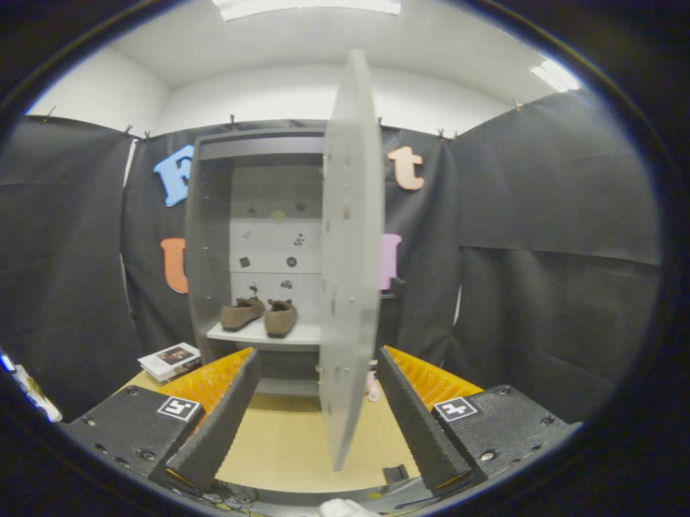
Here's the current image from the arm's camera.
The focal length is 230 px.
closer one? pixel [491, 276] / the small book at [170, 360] The nearer one is the small book at [170, 360].
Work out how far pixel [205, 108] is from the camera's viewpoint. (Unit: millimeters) Maybe 929 mm.
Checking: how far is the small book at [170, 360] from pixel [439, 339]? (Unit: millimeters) It's about 1361 mm.
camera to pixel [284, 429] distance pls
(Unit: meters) Looks like 0.510 m.
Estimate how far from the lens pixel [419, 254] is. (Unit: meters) 1.161 m.
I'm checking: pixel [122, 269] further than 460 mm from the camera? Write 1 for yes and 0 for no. 1
